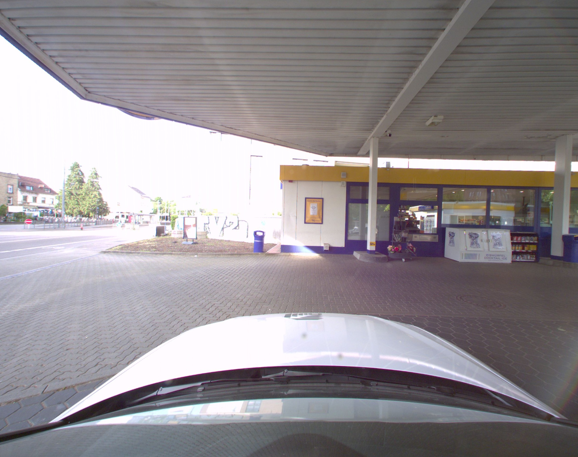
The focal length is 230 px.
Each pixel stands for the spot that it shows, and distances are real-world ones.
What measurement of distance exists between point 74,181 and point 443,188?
3431 inches

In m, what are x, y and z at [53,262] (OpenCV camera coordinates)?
(-9.04, 1.30, 9.33)

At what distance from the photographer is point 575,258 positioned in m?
7.29

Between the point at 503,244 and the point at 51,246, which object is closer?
the point at 503,244

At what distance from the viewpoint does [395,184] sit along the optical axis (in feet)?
29.7

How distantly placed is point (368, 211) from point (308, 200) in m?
2.40

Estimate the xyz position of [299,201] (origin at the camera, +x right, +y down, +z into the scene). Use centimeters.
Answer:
(44, -108, 934)

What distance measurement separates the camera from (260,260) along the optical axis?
8.32 metres

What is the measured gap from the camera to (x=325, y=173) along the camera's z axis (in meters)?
9.16

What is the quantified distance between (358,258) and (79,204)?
81.2 meters

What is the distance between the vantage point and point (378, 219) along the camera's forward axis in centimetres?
917

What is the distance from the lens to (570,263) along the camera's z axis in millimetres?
7244

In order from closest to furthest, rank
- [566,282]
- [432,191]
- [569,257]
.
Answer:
[566,282]
[569,257]
[432,191]

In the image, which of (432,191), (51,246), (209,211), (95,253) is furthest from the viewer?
(209,211)

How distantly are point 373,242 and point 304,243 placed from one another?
271 cm

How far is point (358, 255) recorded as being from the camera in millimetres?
8304

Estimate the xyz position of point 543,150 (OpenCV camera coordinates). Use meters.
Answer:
(10.96, -3.30, 9.31)

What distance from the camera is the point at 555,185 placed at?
7.89m

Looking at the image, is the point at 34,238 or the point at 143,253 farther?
the point at 34,238

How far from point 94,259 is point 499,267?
1537 cm

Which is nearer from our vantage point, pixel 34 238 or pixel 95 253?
pixel 95 253

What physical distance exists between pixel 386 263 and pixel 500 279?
114 inches

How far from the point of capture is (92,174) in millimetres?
66751
